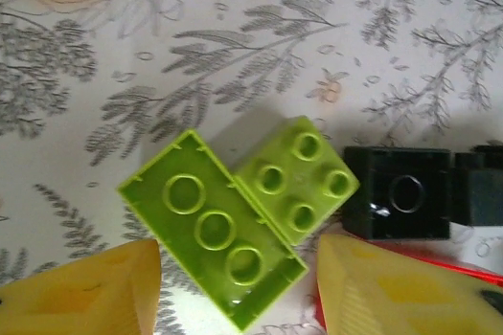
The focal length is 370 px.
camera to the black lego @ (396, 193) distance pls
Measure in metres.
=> Approximately 0.127 m.
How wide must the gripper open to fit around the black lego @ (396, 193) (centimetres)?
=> My estimate is 3.2 cm.
